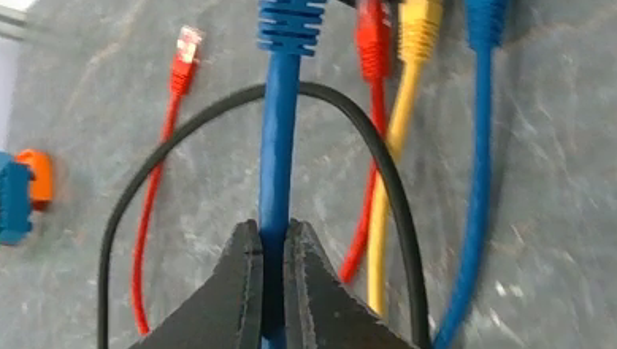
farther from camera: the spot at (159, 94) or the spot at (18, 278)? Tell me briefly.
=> The spot at (18, 278) sits farther back.
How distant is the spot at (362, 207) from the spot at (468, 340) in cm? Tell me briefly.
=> Roughly 6.8 centimetres in a straight line.
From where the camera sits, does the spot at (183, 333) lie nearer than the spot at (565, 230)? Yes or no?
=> yes
